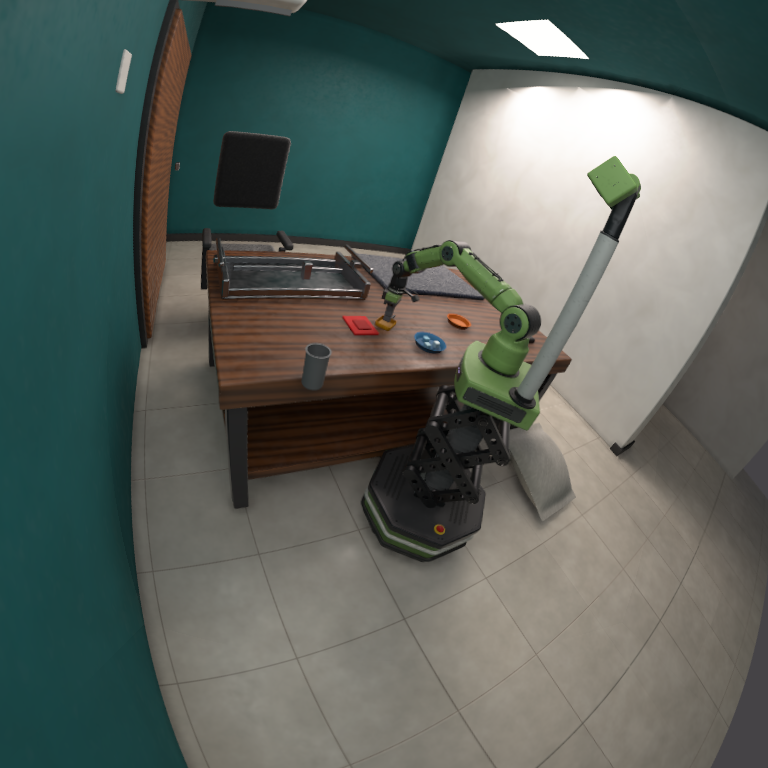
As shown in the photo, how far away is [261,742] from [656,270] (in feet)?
11.651

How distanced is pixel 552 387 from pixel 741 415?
9.603ft

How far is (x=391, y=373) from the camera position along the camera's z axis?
122.2 cm

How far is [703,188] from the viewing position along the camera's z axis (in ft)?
5.097

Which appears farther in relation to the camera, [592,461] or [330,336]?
[592,461]

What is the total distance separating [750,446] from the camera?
2660 millimetres

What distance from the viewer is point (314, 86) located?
3.023m

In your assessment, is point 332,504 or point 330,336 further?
point 332,504

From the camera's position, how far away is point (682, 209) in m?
1.760

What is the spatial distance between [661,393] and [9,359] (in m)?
3.354

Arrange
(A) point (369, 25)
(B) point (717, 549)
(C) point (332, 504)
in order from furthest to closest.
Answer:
(A) point (369, 25)
(B) point (717, 549)
(C) point (332, 504)

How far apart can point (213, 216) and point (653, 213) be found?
455.1 centimetres

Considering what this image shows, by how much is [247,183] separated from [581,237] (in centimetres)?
276.2

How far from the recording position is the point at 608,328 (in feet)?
8.318

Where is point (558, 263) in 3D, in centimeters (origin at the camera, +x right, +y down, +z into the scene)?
(162.7, -112.4, 288.3)

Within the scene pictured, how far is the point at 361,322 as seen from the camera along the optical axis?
1.394 meters

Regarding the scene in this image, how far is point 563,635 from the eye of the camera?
1.233 meters

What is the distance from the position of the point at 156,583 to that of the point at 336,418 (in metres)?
1.147

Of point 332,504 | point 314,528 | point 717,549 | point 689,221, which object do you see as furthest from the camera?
point 717,549

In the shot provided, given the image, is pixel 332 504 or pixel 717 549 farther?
pixel 717 549

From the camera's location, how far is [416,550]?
4.453 ft

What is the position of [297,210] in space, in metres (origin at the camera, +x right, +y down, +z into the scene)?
(-1.109, -2.225, 4.059)

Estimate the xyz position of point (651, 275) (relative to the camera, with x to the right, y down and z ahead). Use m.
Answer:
(2.099, -0.851, 2.121)
